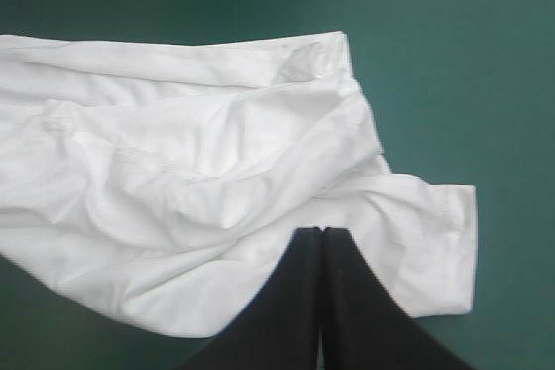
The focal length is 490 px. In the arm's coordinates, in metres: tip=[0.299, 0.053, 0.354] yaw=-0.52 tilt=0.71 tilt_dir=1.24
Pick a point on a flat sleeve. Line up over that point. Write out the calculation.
Flat sleeve: at (435, 247)
Going straight down, the gripper lands at: (369, 290)
Gap right in the picture ≈ 0.050 m
Gap up in the picture ≈ 0.032 m
Picture right, in the arm's axes = (cos(yaw), sin(yaw)) = (cos(-0.52), sin(-0.52)) = (0.868, -0.497)
Picture up, in the arm's axes = (-sin(yaw), cos(yaw)) = (0.497, 0.868)
Move = gap right * picture right + gap up * picture up = 0.050 * (0.868, -0.497) + 0.032 * (0.497, 0.868) = (0.059, 0.003) m
Target = tip + move = (0.299, 0.053) + (0.059, 0.003) = (0.358, 0.056) m
Length of the move = sqrt(0.059^2 + 0.003^2) = 0.059 m
Lined up before the move (within 0.02 m)? 0.059 >= 0.02, so no
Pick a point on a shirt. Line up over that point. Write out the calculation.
Shirt: at (198, 177)
Going straight down, the gripper lands at: (369, 290)
Gap right in the picture ≈ -0.139 m
Gap up in the picture ≈ 0.086 m
Picture right, in the arm's axes = (cos(yaw), sin(yaw)) = (cos(-0.52), sin(-0.52)) = (0.868, -0.497)
Picture up, in the arm's axes = (-sin(yaw), cos(yaw)) = (0.497, 0.868)
Move = gap right * picture right + gap up * picture up = -0.139 * (0.868, -0.497) + 0.086 * (0.497, 0.868) = (-0.078, 0.144) m
Target = tip + move = (0.299, 0.053) + (-0.078, 0.144) = (0.221, 0.197) m
Length of the move = sqrt((-0.078)^2 + 0.144^2) = 0.164 m
Lined up before the move (within 0.02 m)? 0.164 >= 0.02, so no
